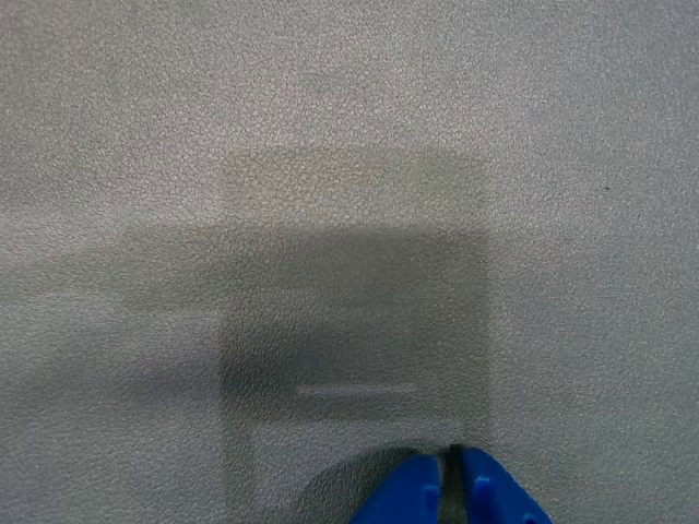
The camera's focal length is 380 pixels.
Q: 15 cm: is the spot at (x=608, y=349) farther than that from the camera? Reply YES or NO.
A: NO
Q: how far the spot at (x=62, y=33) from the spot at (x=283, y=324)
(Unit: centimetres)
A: 8.7 cm
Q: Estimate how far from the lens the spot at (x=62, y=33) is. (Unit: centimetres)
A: 8.9 cm
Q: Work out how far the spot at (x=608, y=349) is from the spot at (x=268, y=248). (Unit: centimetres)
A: 8.9 cm
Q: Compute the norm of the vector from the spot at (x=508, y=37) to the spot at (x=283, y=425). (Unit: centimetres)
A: 11.0 cm
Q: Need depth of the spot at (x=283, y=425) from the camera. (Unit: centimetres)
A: 9.2 cm
